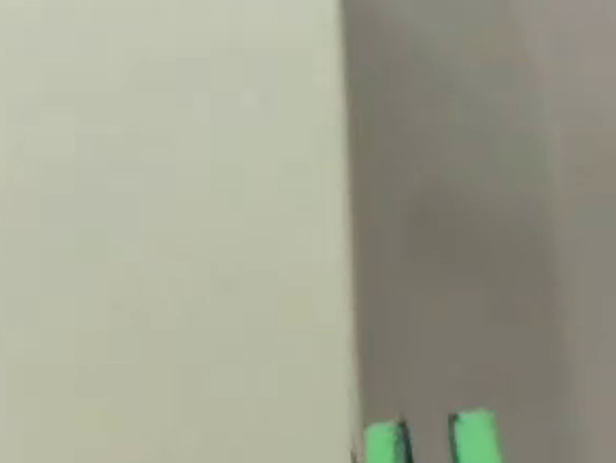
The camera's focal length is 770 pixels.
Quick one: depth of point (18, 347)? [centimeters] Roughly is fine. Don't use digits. twenty-five centimetres
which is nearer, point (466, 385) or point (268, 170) point (268, 170)
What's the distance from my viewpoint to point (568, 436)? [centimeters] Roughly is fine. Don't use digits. thirty-five centimetres
